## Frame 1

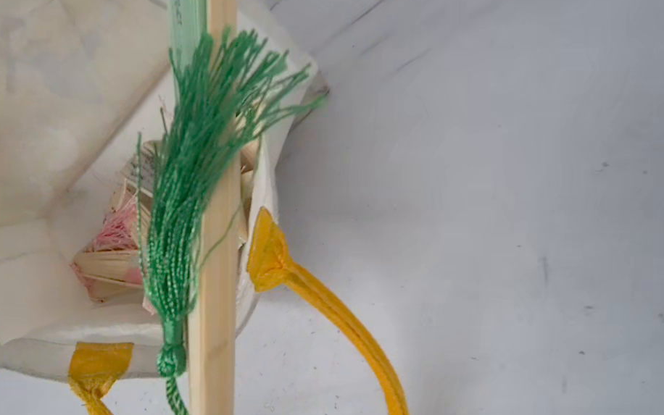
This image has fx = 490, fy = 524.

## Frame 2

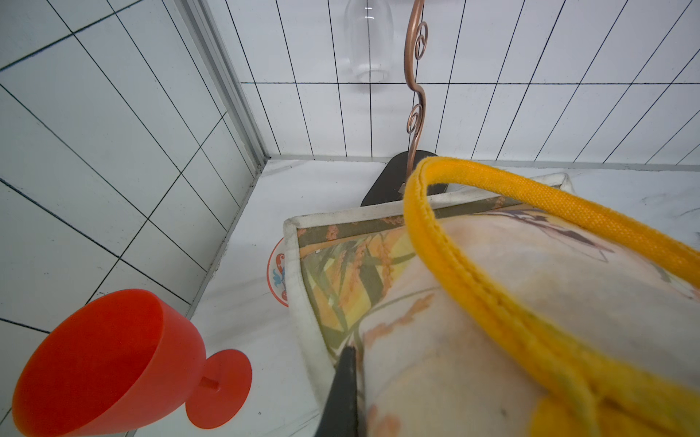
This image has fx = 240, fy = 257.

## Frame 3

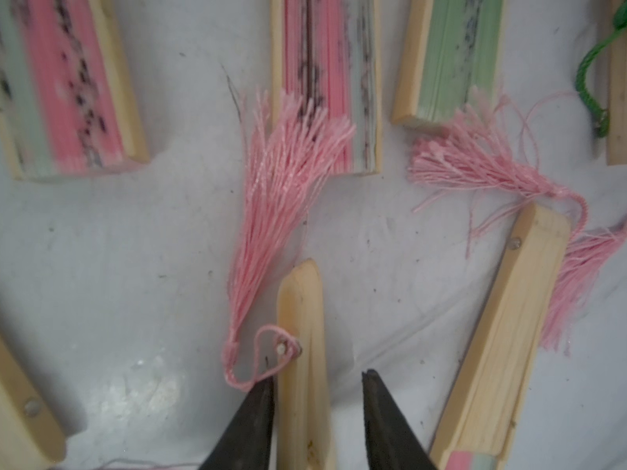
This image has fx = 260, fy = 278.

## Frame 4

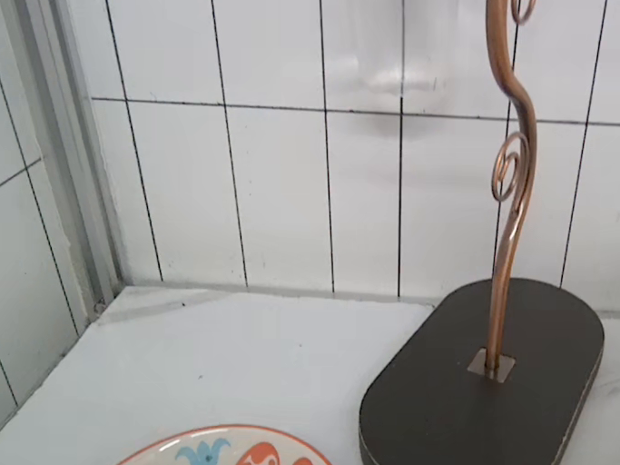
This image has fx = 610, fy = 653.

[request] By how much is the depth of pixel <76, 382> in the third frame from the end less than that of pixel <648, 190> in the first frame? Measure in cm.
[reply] 11.6 centimeters
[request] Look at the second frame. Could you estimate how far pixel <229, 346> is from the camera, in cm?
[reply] 30.9 centimeters
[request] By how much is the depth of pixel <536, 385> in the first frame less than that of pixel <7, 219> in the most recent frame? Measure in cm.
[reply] 18.0 centimeters
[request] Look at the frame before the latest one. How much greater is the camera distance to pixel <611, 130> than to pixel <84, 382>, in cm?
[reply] 3.1 centimeters
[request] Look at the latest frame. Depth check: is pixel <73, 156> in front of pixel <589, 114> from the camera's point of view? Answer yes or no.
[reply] No
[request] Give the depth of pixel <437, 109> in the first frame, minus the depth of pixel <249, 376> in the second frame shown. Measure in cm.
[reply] 8.9 centimeters
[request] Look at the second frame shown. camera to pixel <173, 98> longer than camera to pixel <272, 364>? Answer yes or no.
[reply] Yes
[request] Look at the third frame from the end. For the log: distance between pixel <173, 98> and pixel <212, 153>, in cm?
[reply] 9.5 centimeters
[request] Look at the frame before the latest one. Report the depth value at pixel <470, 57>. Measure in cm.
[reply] 9.1 centimeters
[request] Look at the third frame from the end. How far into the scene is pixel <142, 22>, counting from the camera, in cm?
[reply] 30.0 centimeters
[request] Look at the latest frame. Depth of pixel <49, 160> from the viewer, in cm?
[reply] 48.9 centimeters
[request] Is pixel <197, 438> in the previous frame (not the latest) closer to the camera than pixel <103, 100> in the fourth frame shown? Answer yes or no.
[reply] Yes
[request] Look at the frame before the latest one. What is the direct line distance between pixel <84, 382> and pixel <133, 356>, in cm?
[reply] 1.5 centimeters
